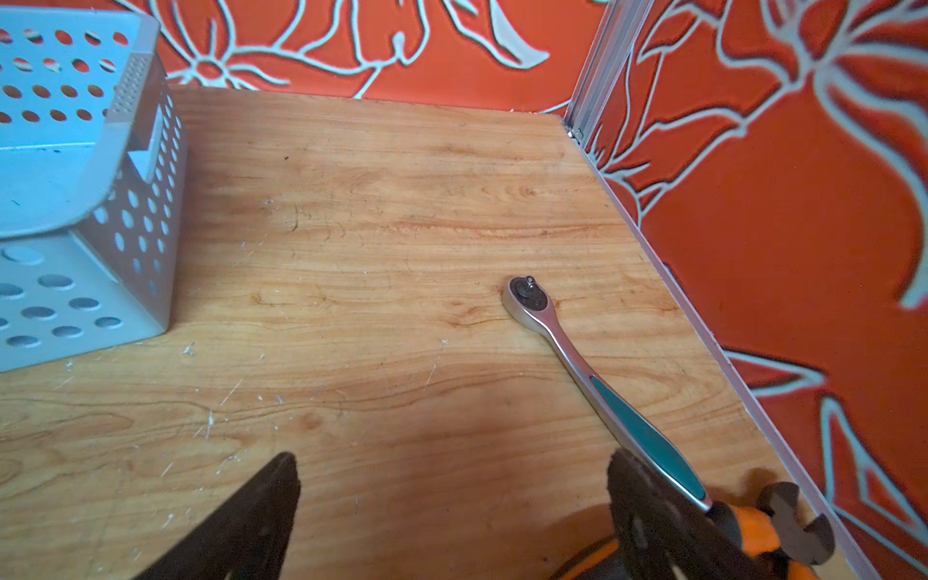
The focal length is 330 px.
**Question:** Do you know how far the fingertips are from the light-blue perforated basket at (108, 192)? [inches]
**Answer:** 6.6

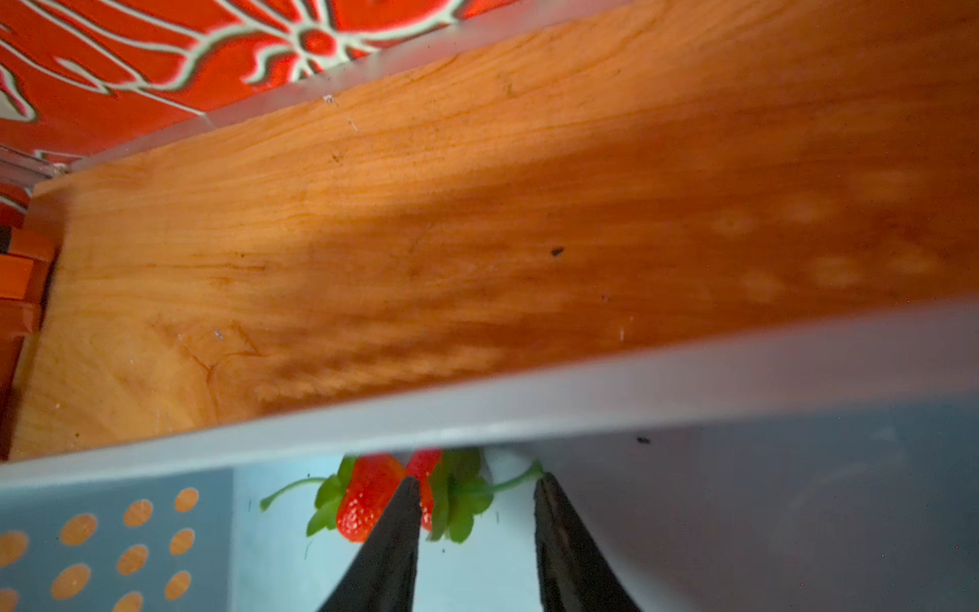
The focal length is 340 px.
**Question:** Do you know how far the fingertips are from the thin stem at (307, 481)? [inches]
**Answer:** 3.9

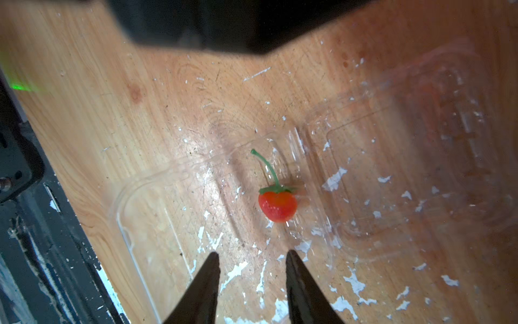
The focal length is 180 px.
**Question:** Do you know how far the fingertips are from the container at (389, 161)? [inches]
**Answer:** 4.3

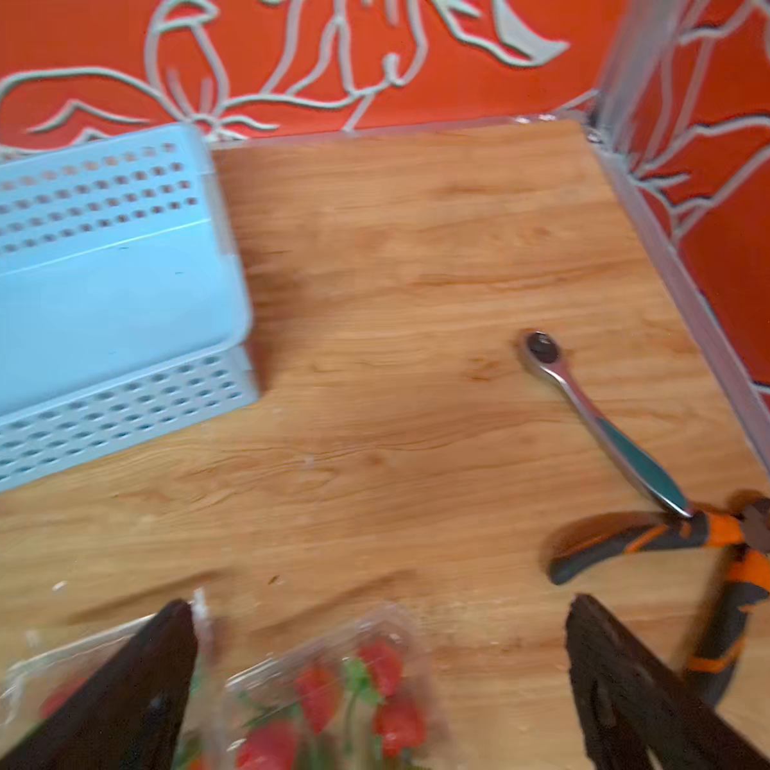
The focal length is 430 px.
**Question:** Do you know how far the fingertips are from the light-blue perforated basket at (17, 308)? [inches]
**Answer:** 16.3

